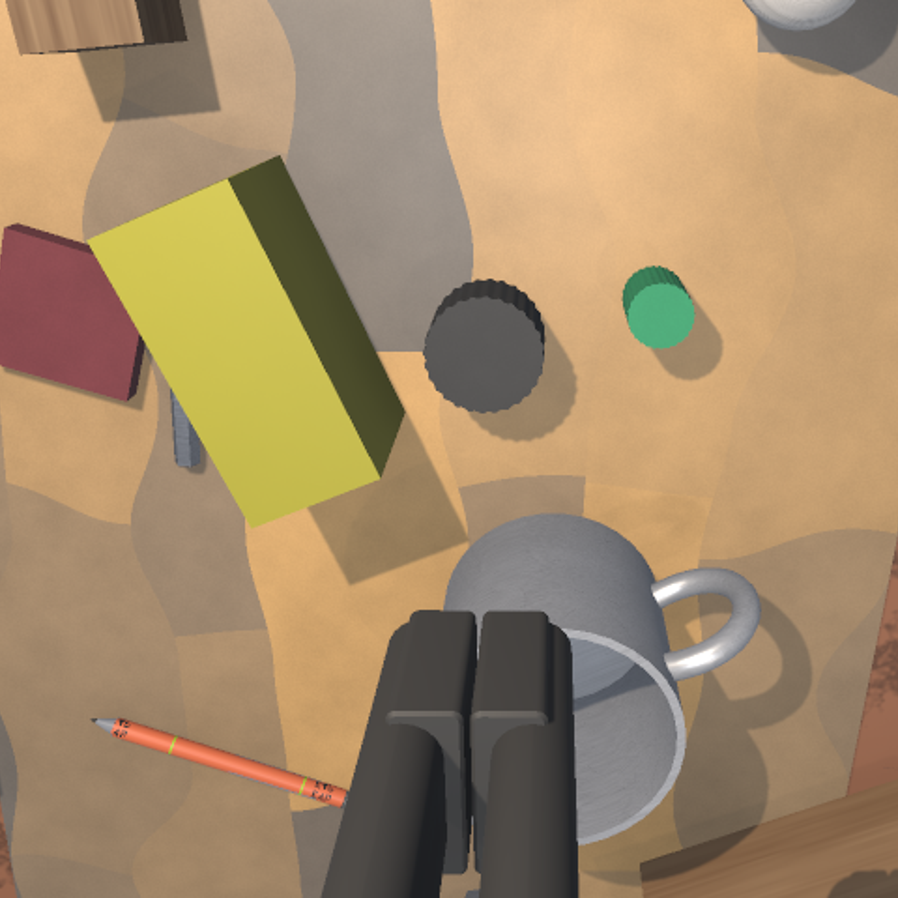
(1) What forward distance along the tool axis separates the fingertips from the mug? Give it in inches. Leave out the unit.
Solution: 7.0
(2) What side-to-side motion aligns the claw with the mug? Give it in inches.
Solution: 1.3 right
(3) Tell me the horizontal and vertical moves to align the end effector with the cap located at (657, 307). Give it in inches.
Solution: 1.8 right, 0.0 up
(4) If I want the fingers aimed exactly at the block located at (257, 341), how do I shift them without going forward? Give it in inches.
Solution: 3.2 left, 0.0 up
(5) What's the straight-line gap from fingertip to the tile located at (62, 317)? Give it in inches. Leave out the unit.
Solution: 11.3
